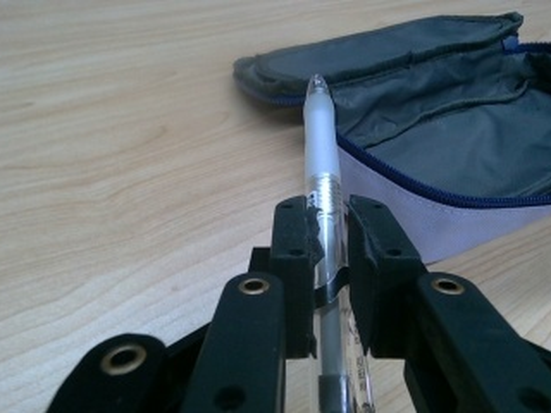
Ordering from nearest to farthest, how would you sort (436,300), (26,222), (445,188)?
(436,300) < (26,222) < (445,188)

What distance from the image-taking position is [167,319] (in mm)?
166

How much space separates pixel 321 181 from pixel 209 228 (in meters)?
0.095

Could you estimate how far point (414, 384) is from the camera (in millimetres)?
70

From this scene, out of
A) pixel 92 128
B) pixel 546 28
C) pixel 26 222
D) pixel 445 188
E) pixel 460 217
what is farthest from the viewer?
pixel 546 28

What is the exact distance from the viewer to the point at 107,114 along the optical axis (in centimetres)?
25.4

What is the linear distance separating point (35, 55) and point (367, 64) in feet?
0.828

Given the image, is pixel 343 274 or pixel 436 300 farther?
pixel 343 274

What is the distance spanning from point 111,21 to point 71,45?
0.158 ft

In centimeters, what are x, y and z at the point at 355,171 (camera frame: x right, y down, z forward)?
(3.8, -1.6, 17.4)

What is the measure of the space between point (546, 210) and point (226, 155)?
0.170 metres

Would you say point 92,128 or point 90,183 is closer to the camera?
point 90,183

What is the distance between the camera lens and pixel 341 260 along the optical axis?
101 millimetres

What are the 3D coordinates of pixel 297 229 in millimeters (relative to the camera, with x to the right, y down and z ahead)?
(5, 6, 90)

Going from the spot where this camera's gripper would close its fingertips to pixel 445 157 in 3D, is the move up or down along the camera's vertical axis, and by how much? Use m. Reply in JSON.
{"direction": "up", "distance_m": 0.039}

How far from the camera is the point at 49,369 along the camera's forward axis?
0.152 metres

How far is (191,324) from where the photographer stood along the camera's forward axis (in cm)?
16.5

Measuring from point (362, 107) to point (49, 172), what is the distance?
0.189 meters

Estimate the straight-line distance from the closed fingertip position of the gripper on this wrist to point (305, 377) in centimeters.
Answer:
7.2

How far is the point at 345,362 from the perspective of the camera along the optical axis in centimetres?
8.2

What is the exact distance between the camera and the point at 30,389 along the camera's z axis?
0.147 m

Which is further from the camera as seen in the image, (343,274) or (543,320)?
(543,320)

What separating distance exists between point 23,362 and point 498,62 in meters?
0.341

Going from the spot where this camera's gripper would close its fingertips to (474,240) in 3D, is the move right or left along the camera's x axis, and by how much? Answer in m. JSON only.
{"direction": "right", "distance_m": 0.075}

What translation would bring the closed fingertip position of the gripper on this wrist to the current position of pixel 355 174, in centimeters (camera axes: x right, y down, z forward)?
(2.3, -2.3, 6.1)

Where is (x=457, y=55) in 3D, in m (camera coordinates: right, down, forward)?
(0.127, -0.106, 0.255)

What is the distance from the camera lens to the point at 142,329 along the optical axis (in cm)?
16.3
